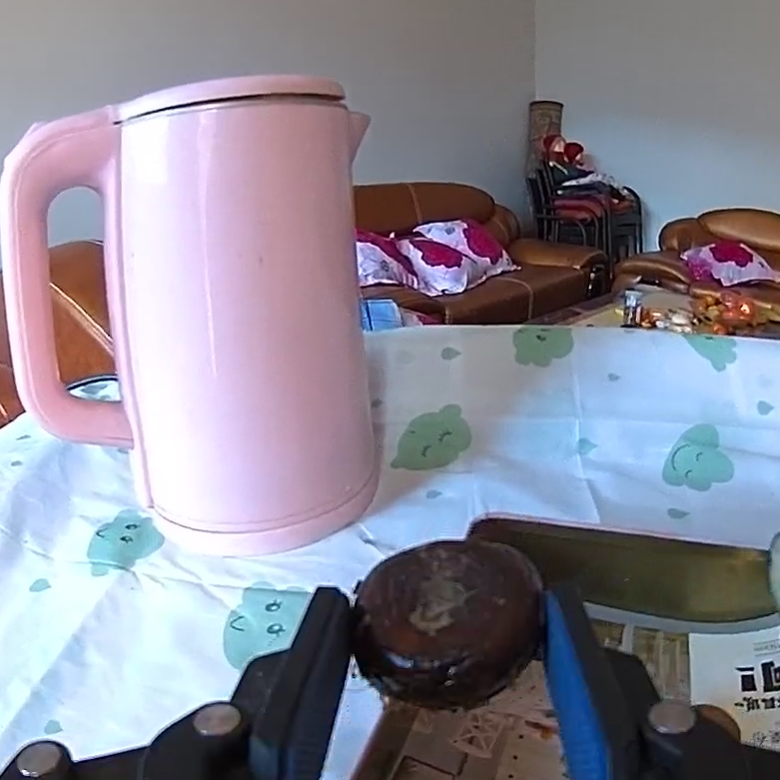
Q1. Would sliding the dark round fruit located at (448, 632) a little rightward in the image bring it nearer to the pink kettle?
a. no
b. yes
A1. a

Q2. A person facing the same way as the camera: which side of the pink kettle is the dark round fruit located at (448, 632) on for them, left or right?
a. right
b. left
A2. a

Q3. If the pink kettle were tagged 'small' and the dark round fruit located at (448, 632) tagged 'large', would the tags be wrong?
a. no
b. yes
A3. b

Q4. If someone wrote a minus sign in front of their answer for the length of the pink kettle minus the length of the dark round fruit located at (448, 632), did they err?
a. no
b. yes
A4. b

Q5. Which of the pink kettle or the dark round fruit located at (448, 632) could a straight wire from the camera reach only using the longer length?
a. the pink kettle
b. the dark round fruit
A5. a

